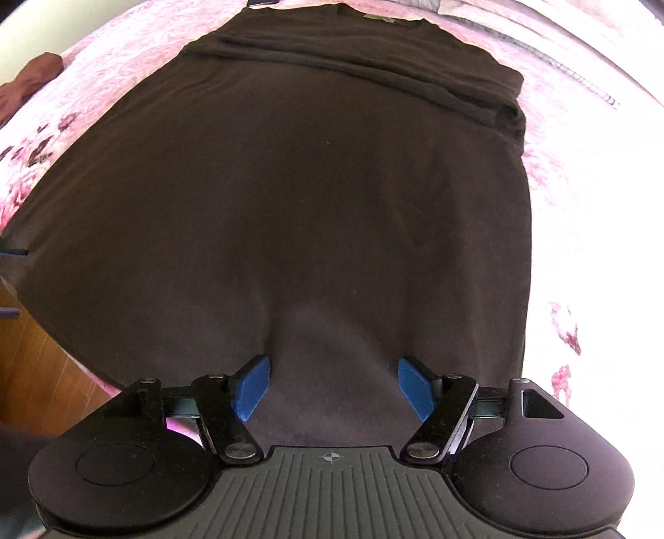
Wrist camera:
Where along the depth axis is the surface at column 355, row 385, counting from the camera? Tell me briefly. Estimated at 14.1 centimetres.
From the camera, how far is the surface at column 113, row 262? Tell me briefly. 17.2 centimetres, roughly.
Give me the range from the camera to the surface at column 157, row 196. Tell me briefly. Roughly 19.0 centimetres.
How far off is the surface at column 135, row 183 from whoever took this picture? Tell me briefly. The camera is 19.3 centimetres from the surface at column 135, row 183.
is the surface at column 329, row 78 behind the surface at column 194, row 305 depth-wise
(yes/no) Yes.
Give me the range from the camera to the surface at column 121, row 412. Tell me briefly. 6.7 centimetres from the camera.
How far would I have to move to get from the surface at column 329, row 78 to the surface at column 113, row 262 in a straight line? Tell me briefly. About 24.2 centimetres, straight-line.
